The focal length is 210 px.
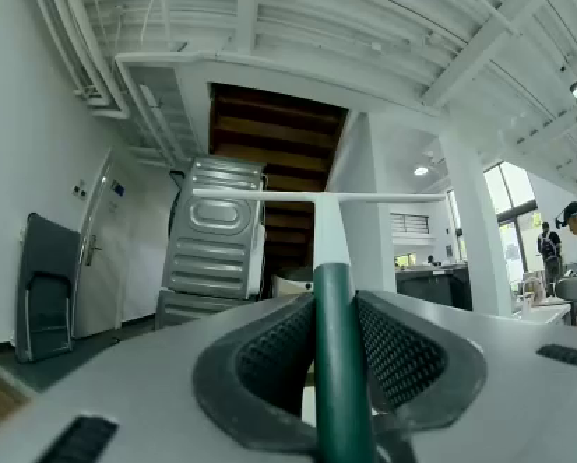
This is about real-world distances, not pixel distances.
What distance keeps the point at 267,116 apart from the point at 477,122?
2.367 m

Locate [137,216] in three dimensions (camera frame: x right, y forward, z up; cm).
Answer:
(-210.6, 273.3, 14.4)

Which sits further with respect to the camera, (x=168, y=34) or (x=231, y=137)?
(x=231, y=137)

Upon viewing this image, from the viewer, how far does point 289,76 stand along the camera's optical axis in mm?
1270

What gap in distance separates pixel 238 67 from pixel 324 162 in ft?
4.107

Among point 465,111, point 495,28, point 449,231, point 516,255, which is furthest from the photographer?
point 449,231

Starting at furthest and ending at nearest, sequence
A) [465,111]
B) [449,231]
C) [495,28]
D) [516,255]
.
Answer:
[449,231]
[516,255]
[465,111]
[495,28]

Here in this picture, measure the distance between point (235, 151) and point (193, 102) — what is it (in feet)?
1.956

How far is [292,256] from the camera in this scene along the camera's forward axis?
3.095 metres

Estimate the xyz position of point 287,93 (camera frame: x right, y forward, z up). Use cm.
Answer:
(-4.6, 143.0, 106.7)

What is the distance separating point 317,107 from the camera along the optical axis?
1711 millimetres

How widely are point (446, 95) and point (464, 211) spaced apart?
1057mm

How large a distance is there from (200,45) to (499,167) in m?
5.823

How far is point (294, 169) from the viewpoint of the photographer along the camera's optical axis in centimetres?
212.7

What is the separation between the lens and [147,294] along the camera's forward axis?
9.255 feet

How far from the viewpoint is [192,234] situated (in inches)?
46.42

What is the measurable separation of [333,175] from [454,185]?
137.9 centimetres

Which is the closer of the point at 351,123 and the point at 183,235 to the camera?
the point at 183,235

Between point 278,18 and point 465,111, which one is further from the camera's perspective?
point 465,111

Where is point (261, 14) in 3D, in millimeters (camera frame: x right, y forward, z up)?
(-259, 996, 1436)

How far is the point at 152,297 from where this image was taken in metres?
2.898

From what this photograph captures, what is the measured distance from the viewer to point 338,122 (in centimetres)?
174.5

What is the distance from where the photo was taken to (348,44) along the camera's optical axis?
1.137 metres
